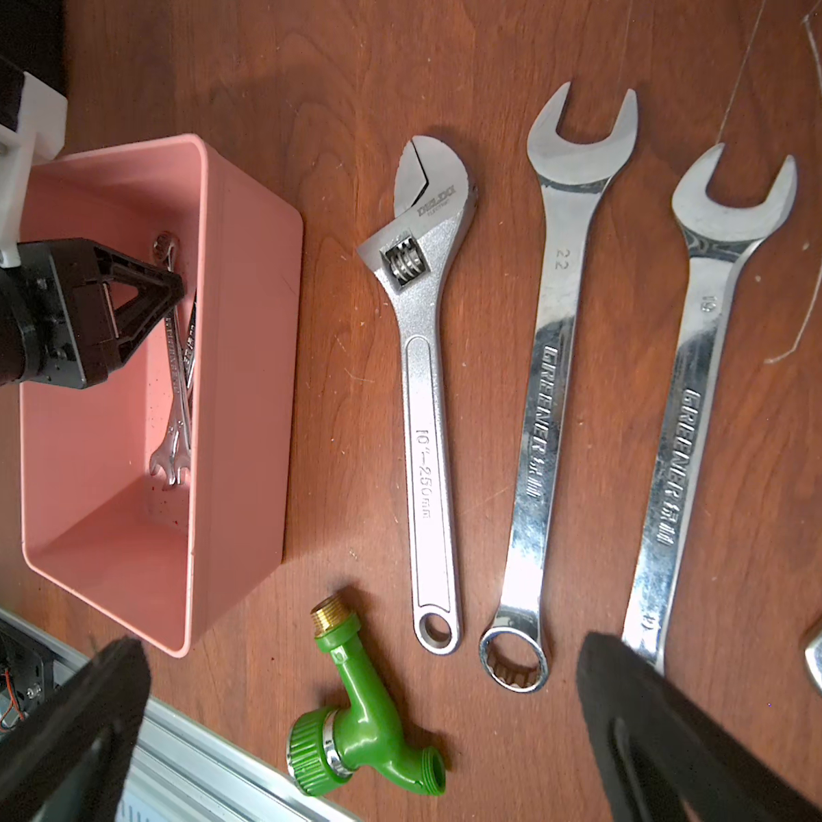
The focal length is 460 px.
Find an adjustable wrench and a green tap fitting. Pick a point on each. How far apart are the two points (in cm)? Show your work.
Adjustable wrench: at (408, 255), depth ≈ 22.8 cm
Green tap fitting: at (340, 740), depth ≈ 25.5 cm
Gap in the image plane ≈ 24.5 cm
Depth gap = 25.5 - 22.8 = 2.7 cm
Total distance = √(gap in the image plane² + depth gap²) = √(24.5² + 2.7²) = 24.6 cm
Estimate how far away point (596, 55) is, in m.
0.192
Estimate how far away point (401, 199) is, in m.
0.227
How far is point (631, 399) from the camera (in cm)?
19.5
